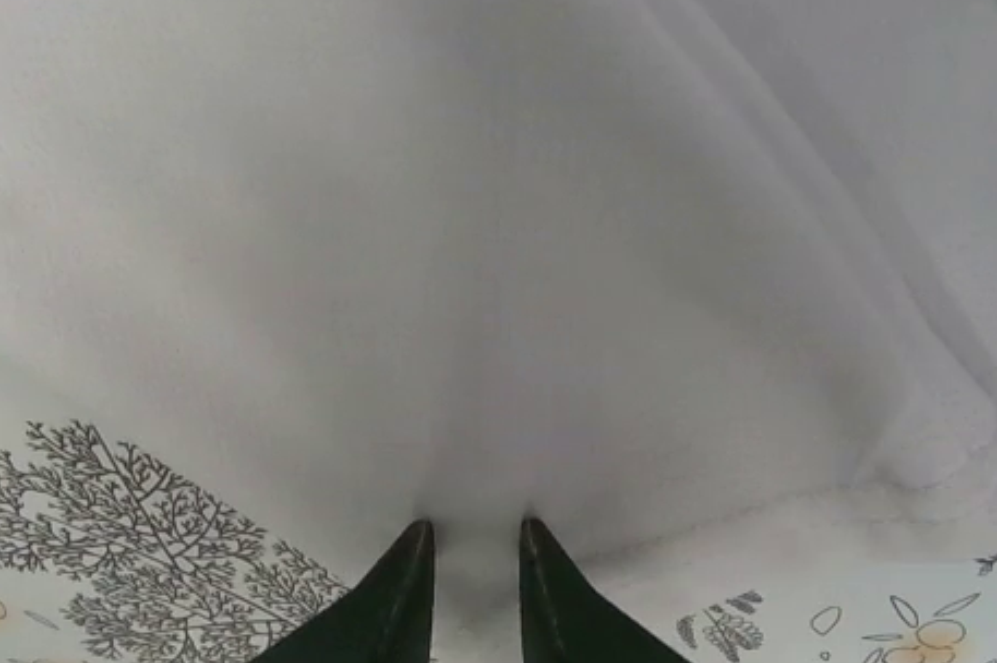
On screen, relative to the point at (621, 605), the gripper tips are higher.
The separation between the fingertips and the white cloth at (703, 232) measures 6.7 cm.
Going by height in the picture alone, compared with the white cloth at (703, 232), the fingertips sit lower.
